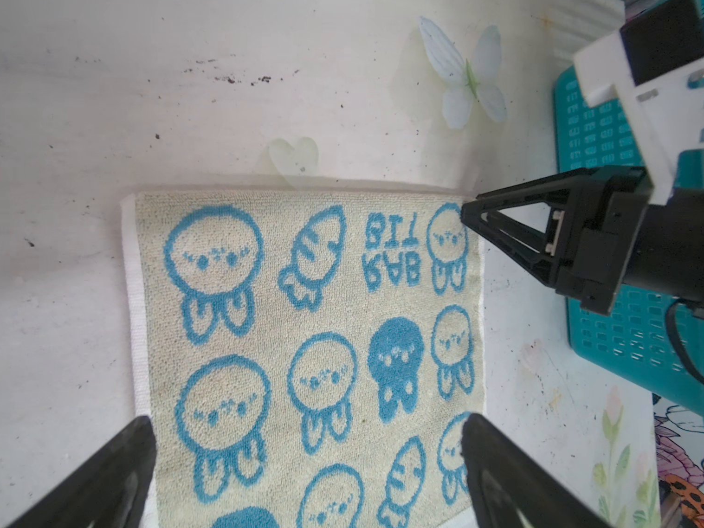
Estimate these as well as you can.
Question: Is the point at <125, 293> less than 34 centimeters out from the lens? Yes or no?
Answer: yes

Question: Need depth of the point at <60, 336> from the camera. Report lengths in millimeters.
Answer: I'd say 124 millimeters.

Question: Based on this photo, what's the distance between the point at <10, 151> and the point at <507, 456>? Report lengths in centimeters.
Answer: The distance is about 20.4 centimeters.

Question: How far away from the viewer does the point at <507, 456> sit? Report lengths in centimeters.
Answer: Close to 8.3 centimeters.

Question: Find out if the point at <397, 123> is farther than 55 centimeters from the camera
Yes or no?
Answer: no

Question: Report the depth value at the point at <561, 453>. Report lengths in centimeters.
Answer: Close to 37.5 centimeters.

